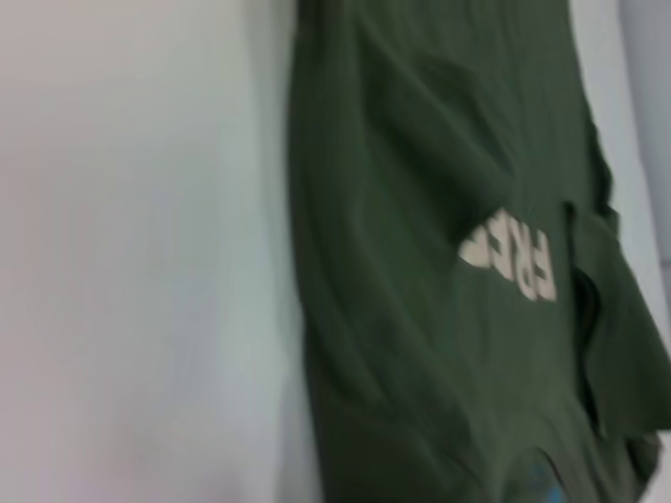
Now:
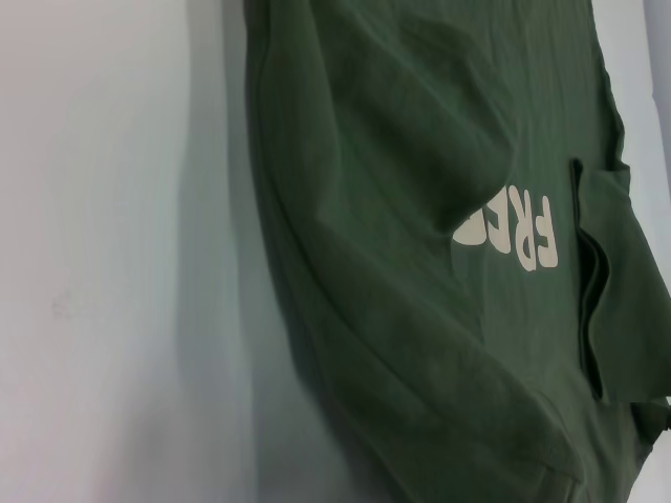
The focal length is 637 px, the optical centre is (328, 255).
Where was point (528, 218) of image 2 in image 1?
[527, 250]
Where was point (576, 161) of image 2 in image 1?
[569, 205]
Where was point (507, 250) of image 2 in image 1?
[509, 276]
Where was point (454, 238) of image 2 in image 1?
[461, 256]
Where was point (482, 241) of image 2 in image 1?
[487, 264]
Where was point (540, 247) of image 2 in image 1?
[538, 278]
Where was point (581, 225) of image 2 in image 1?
[575, 263]
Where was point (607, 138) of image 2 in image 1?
[597, 187]
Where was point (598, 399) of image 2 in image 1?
[596, 431]
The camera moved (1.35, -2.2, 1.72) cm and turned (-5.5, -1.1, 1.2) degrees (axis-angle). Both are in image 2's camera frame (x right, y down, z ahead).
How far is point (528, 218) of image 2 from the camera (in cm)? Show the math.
Same point in image 1: (527, 250)
Lens distortion: small
Corrected for the turn = (527, 250) rotated by (5.5, 1.1, -1.2) degrees = (541, 184)
Shift in y = 184 - 218 = -34 px
Pixels from centre = 184 - 255 = -71 px
Depth = (focal length · move down - pixels from centre · move ahead) / shift = (637 · (-2.2) - (-71) · 1.72) / (-34) = (-1401.4 - (-122.12)) / (-34) = -1279.28 / (-34) = 37.6 cm
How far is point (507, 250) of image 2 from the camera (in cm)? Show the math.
Same point in image 1: (509, 276)
Lens distortion: small
Corrected for the turn = (509, 276) rotated by (5.5, 1.1, -1.2) degrees = (522, 211)
Shift in y = 211 - 250 = -39 px
Pixels from centre = 211 - 255 = -44 px
Depth = (focal length · move down - pixels from centre · move ahead) / shift = (637 · (-2.2) - (-44) · 1.72) / (-39) = (-1401.4 - (-75.68)) / (-39) = -1325.72 / (-39) = 34.0 cm
